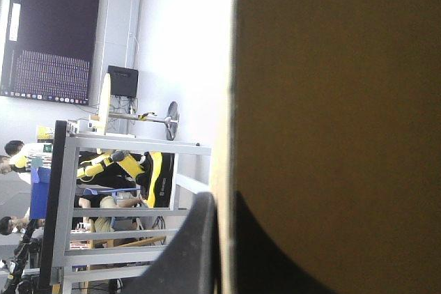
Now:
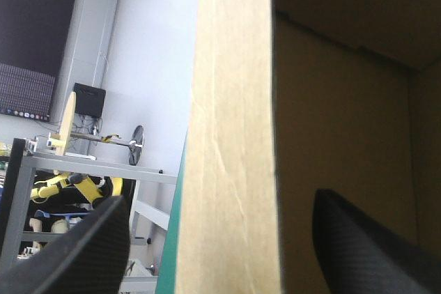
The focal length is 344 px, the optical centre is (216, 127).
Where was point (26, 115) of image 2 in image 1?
[67, 100]
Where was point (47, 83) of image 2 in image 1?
[83, 68]
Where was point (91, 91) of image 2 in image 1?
[125, 72]
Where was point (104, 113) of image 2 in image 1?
[138, 92]
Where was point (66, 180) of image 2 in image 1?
[109, 159]
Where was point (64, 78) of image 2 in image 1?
[98, 62]
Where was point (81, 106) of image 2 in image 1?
[117, 88]
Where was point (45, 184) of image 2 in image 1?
[90, 164]
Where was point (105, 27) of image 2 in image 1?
[132, 6]
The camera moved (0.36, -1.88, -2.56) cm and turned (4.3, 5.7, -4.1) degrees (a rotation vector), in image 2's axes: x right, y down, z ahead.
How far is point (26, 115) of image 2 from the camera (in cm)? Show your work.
Same point in image 1: (67, 100)
Lens distortion: small
Without the rotation = (67, 100) rotated by (-4.3, -5.7, 4.1) degrees = (27, 113)
Shift in y = 113 − 115 = -2 px, too small to triangulate
Estimated depth ≈ 468.5 cm
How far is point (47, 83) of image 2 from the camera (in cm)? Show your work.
Same point in image 1: (83, 68)
Lens distortion: small
Without the rotation = (83, 68) rotated by (-4.3, -5.7, 4.1) degrees = (48, 81)
Shift in y = 81 − 83 = -2 px, too small to triangulate
Estimated depth ≈ 481.9 cm
